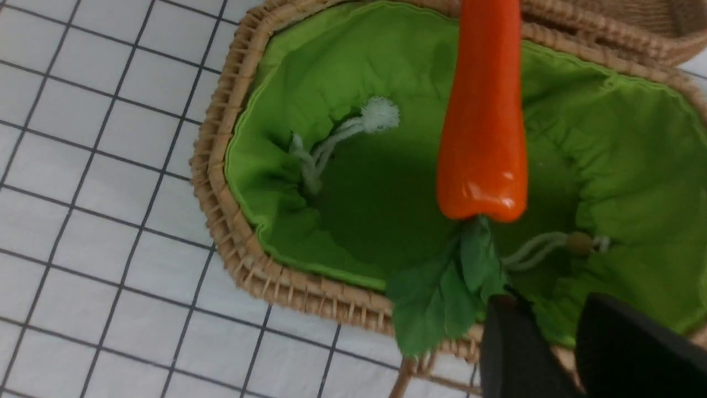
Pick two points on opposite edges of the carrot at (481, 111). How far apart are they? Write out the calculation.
True size ≈ 2.8 cm
Endpoints: (447, 111), (521, 111)
Apparent size = 521 − 447 = 74 px
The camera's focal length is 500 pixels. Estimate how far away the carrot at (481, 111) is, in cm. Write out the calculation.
Distance from the camera = focal length × true size / apparent size = 500 × 2.8 / 74 = 18.9 cm
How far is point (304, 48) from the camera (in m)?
0.26
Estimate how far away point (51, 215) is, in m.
0.34
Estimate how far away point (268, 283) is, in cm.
22.4
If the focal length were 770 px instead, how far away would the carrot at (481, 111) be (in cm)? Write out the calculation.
Distance from the camera = focal length × true size / apparent size = 770 × 2.8 / 74 = 29.1 cm
